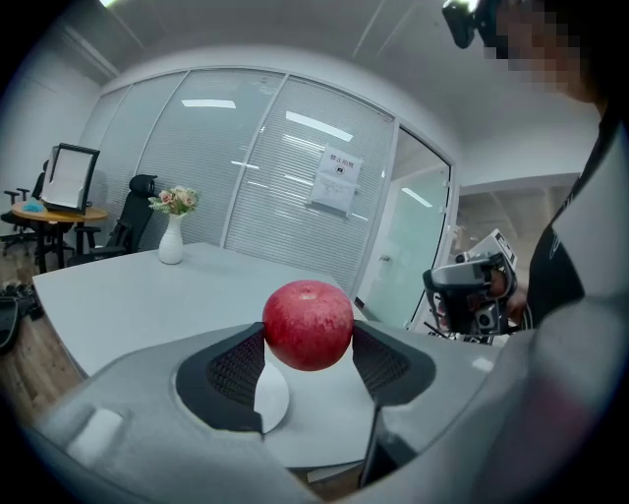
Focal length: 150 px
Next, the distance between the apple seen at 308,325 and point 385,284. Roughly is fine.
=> About 219 centimeters
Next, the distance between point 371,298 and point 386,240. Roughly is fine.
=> About 94 centimeters
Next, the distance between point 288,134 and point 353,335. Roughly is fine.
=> About 135 centimeters
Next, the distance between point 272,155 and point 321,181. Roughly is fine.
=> About 43 centimeters
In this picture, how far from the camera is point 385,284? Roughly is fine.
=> About 196 centimeters
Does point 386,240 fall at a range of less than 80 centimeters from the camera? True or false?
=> False
